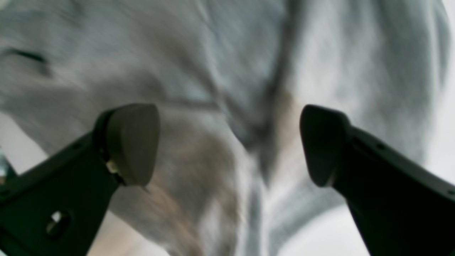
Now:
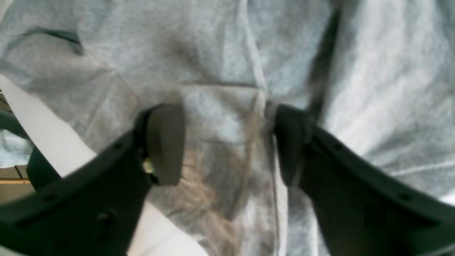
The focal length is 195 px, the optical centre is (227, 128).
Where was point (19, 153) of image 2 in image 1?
out of view
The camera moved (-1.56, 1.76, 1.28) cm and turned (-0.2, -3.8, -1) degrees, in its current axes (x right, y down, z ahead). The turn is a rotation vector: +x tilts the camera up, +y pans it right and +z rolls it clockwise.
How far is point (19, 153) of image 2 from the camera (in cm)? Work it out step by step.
Match in image 1: out of view, so can't triangulate
Estimated depth ≈ 63.4 cm
